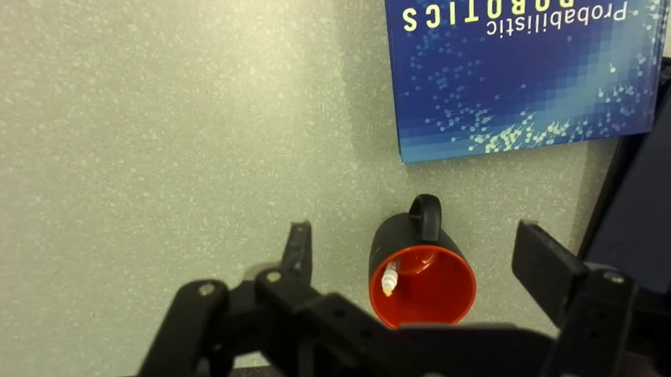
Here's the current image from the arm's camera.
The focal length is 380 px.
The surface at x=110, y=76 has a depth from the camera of 0.349 metres.
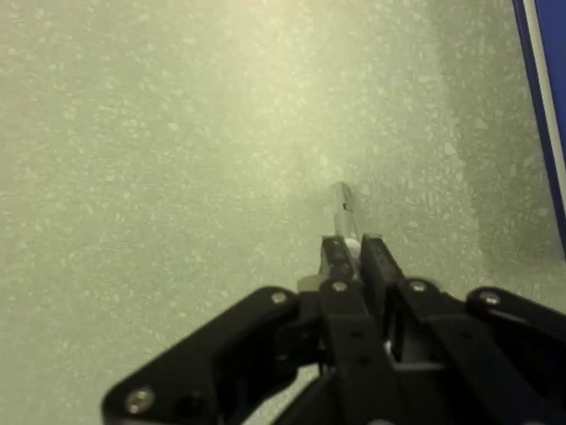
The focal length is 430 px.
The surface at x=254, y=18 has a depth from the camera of 0.273 metres.
